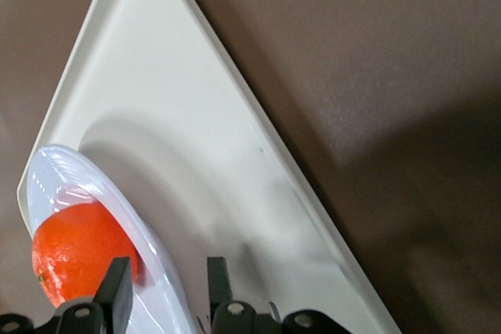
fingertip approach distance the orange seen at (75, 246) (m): 0.077
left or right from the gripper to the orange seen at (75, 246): left
